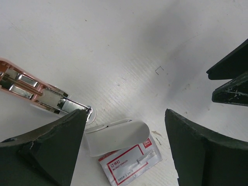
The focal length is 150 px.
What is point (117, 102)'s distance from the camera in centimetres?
19.1

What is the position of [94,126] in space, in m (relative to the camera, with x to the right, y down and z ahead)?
(-0.035, 0.038, 0.179)

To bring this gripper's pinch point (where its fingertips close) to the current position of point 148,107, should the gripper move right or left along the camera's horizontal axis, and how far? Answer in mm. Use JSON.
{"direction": "right", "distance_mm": 32}

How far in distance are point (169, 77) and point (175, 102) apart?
1.47 inches

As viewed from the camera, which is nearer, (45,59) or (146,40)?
(45,59)

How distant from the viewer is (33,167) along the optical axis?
69 millimetres

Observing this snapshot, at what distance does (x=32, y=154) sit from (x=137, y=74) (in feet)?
0.524

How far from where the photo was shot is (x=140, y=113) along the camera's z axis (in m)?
0.198

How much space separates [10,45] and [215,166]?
0.209 meters

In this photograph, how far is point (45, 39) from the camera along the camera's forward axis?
0.175 meters

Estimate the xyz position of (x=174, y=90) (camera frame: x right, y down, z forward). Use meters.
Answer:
(0.072, -0.005, 0.219)

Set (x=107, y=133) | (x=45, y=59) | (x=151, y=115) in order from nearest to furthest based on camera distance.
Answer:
(x=107, y=133) < (x=45, y=59) < (x=151, y=115)

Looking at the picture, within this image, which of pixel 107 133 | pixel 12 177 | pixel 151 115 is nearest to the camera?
pixel 12 177

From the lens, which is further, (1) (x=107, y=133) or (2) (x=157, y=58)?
(2) (x=157, y=58)

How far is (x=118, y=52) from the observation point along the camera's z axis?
20.1 centimetres

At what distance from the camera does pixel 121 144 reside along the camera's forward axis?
148 millimetres

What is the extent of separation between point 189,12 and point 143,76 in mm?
146

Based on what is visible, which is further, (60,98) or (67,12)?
(67,12)

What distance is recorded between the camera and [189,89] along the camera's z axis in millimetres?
228

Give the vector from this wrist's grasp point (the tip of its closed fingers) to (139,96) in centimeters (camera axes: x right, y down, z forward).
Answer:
(2.0, -1.5, 5.2)

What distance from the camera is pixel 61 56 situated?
7.01 inches

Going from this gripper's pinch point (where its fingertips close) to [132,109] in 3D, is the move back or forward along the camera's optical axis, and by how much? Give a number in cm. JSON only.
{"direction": "forward", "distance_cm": 4.7}

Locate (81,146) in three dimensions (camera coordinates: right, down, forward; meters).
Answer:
(-0.048, 0.059, 0.171)

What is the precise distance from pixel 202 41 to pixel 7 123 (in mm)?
291

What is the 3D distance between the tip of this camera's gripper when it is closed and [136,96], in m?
0.055

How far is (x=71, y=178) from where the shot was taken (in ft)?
0.380

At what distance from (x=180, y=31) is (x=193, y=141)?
0.205 metres
